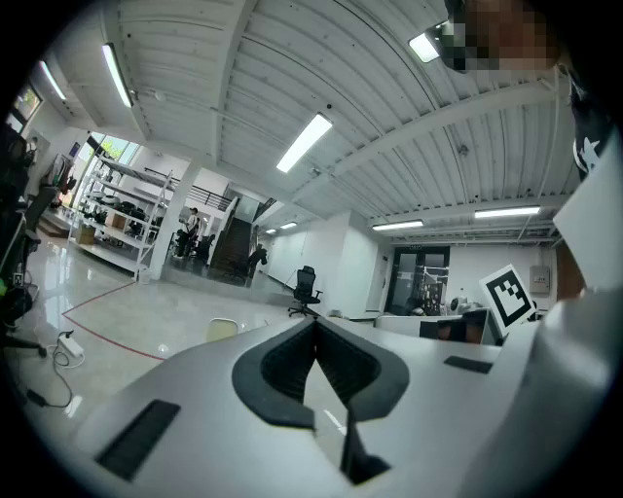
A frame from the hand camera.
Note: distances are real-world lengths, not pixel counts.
Q1. dist the spot at pixel (188, 292) to the spot at pixel (219, 270)?
A1. Roughly 1.98 metres.

Q2. Find which of the spot at pixel (239, 162) and the spot at pixel (196, 267) lies farther from the camera.
A2. The spot at pixel (196, 267).

Q3. Compare the depth of the spot at pixel (371, 239) and the spot at pixel (201, 251); which is closer to the camera?
A3. The spot at pixel (371, 239).

Q4. Which one is closer to the lens, the spot at pixel (188, 292) or the spot at pixel (219, 270), in this image?
A4. The spot at pixel (188, 292).

Q5. Camera-to-spot at pixel (384, 193) range?
A5. Roughly 2.66 metres.

